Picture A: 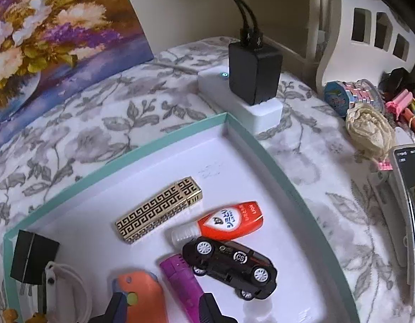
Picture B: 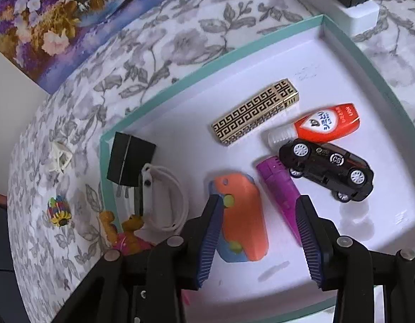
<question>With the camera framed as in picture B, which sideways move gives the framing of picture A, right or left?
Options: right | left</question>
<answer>right</answer>
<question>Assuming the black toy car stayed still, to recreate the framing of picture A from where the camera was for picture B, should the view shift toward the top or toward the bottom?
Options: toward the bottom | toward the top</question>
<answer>toward the top</answer>
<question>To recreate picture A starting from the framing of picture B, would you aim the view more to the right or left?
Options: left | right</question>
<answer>right</answer>
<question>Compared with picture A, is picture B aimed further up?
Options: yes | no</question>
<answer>no</answer>
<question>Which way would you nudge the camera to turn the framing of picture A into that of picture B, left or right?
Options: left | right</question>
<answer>left</answer>
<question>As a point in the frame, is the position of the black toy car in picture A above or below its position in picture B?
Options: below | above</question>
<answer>below</answer>
